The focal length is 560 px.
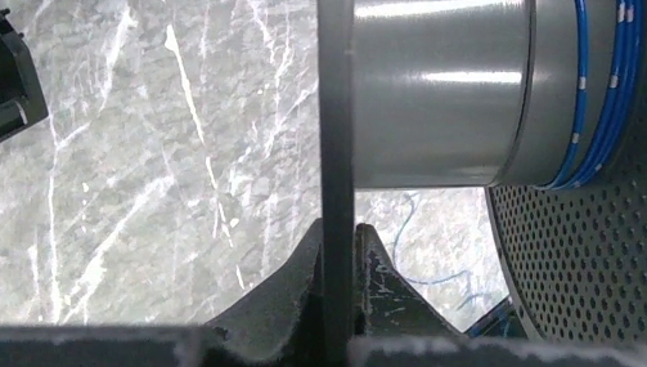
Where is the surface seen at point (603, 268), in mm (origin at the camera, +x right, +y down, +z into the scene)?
(69, 21, 131)

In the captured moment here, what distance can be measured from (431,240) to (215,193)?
0.30 metres

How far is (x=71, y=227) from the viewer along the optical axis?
424mm

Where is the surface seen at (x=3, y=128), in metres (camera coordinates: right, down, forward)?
(-0.202, -0.035, 0.367)

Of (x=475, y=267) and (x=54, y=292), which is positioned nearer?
(x=54, y=292)

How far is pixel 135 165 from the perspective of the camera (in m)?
0.45

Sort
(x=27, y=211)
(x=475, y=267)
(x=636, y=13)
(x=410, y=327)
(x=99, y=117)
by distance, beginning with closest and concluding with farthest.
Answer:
(x=410, y=327), (x=636, y=13), (x=27, y=211), (x=99, y=117), (x=475, y=267)

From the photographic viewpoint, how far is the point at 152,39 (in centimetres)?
45.8

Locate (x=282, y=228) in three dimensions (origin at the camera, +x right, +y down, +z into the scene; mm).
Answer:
(-38, 43, 540)

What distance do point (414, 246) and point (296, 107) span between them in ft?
0.75

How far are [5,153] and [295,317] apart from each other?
380 millimetres

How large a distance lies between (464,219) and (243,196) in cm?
33.2

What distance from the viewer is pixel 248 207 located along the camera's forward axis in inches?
20.34

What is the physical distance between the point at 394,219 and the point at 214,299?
9.14 inches

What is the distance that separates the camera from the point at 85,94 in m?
0.43

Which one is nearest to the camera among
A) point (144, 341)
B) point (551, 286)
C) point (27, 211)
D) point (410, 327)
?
point (144, 341)

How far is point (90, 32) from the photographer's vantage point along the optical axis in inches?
16.88

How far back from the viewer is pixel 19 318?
405mm

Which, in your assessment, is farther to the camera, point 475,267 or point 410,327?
point 475,267

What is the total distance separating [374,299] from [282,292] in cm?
1.6

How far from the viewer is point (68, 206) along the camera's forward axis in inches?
16.65

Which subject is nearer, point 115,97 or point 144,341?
point 144,341

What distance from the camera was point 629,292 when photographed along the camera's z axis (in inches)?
4.77
